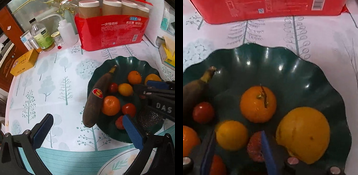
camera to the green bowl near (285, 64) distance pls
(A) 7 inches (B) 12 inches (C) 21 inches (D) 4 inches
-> A
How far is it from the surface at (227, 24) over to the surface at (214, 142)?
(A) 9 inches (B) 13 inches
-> A
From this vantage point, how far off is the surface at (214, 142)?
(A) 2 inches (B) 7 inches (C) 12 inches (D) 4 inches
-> D
